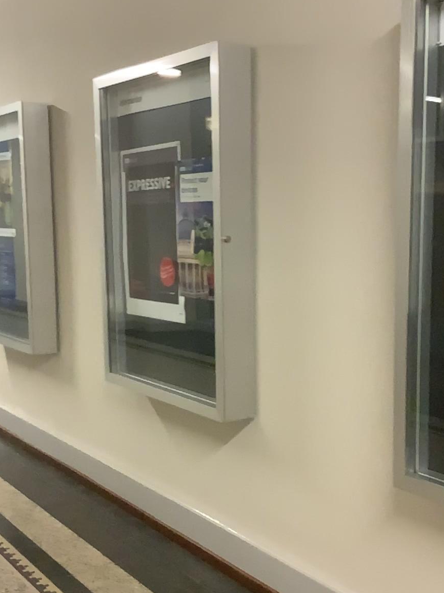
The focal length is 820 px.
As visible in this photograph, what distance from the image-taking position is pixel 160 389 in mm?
3832

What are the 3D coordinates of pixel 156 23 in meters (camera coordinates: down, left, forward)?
(-1.25, 0.30, 3.82)

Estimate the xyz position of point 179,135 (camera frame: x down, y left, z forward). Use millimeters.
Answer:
(-694, 183, 3571)

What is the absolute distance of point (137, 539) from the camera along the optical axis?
3.92 metres

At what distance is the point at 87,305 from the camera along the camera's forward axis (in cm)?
460

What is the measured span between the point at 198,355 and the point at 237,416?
361 mm

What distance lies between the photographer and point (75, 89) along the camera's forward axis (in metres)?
4.50

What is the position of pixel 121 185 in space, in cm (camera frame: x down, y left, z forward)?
(-55, 50, 410)

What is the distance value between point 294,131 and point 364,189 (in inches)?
17.3

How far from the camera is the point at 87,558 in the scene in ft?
12.1

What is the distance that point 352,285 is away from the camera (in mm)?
2827

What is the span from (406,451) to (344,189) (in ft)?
2.98

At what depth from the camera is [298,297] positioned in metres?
3.09

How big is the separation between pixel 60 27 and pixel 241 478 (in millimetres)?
2766

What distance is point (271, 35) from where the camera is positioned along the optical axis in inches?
122

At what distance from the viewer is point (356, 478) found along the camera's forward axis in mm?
2866
